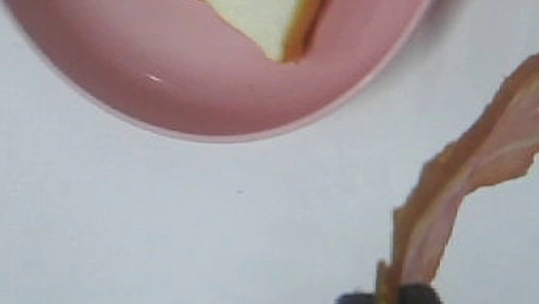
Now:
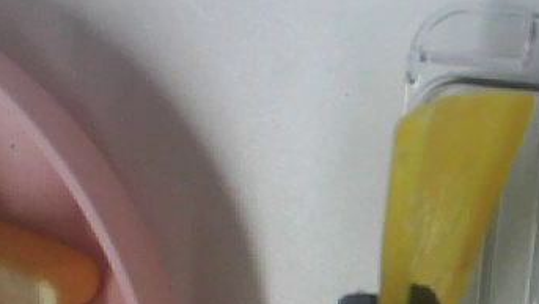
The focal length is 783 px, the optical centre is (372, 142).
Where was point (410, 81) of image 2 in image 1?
out of view
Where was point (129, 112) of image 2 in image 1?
out of view
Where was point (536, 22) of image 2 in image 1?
out of view
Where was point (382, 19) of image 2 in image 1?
out of view
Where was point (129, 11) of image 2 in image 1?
out of view
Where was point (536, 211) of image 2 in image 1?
out of view
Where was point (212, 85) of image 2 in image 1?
out of view
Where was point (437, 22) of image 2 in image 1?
out of view
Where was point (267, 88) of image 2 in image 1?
out of view
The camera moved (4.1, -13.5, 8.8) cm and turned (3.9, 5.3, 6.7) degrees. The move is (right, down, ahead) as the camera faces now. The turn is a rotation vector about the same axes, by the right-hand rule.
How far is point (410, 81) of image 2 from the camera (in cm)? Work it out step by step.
In image 1: out of view, so can't triangulate
Depth ≈ 18.5 cm
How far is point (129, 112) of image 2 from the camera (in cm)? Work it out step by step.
In image 1: out of view, so can't triangulate
Depth ≈ 19.9 cm
